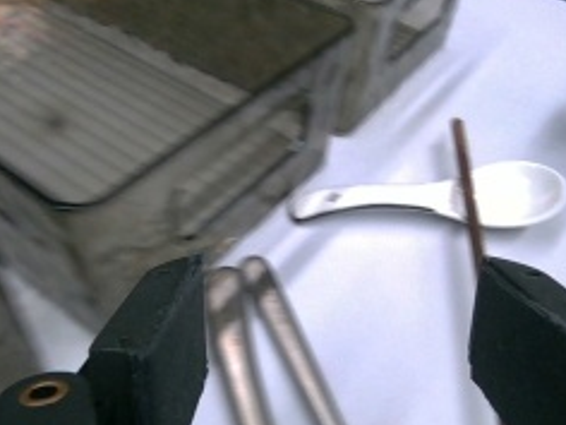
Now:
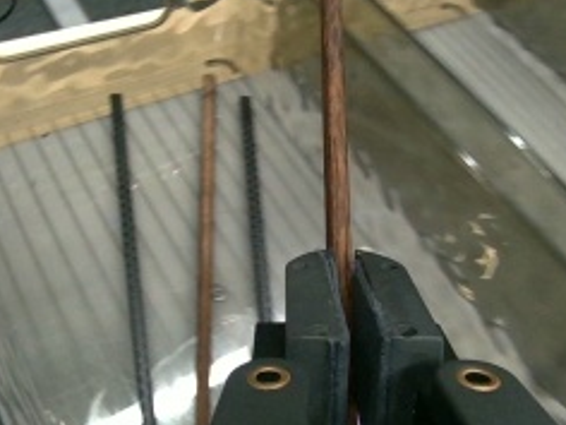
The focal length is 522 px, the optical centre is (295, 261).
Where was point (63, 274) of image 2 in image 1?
out of view
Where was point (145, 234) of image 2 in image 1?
out of view
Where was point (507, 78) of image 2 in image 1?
[69, 47]
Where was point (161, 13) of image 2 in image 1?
out of view
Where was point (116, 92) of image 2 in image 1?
out of view
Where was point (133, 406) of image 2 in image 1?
out of view
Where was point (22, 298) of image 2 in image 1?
out of view
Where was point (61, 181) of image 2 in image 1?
out of view
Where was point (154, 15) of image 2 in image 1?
out of view
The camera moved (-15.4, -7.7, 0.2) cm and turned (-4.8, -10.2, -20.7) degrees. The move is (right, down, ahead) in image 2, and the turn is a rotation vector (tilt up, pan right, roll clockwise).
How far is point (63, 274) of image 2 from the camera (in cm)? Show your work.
In image 1: out of view, so can't triangulate
Depth by eye ~ 20.8 cm
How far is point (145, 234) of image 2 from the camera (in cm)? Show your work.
In image 1: out of view, so can't triangulate
Depth by eye ~ 22.3 cm
